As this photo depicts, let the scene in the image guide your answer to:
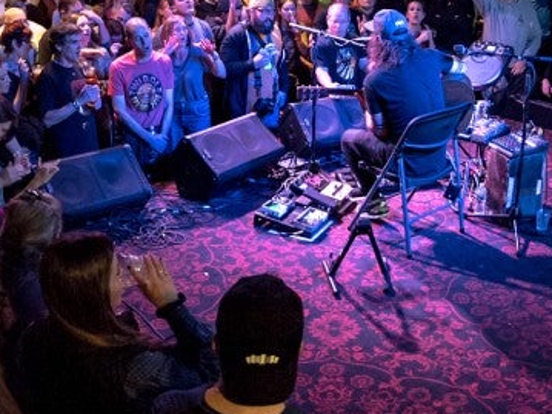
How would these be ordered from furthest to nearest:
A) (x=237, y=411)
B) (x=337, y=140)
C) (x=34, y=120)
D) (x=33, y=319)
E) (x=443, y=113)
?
(x=337, y=140), (x=34, y=120), (x=443, y=113), (x=33, y=319), (x=237, y=411)

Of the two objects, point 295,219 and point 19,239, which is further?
point 295,219

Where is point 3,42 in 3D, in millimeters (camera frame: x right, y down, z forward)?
(-2136, -1287, 7400)

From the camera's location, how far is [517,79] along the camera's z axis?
1078cm

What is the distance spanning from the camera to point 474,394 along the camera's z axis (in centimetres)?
527

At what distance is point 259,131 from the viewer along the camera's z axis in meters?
8.76

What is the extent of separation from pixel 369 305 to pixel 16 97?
10.5ft

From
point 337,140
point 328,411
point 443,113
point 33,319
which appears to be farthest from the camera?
point 337,140

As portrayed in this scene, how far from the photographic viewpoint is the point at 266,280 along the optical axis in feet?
8.58

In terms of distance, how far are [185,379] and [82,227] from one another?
4521 millimetres

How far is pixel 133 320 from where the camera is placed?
3404 mm

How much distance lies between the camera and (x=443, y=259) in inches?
277

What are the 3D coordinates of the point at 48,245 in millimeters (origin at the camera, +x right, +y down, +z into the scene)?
(-798, 135, 3368)

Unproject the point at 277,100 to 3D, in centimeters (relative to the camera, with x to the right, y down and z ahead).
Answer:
(1, -105, 957)

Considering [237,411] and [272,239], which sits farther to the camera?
[272,239]

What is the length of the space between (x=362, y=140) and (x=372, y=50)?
64 centimetres

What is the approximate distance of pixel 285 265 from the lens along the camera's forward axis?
22.6ft

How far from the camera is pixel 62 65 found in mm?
7429

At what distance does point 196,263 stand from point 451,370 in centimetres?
211

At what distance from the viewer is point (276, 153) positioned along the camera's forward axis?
28.7 ft

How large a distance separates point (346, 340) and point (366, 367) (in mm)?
321

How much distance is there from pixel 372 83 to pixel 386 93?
11 cm

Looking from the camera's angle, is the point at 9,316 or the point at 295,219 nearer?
the point at 9,316
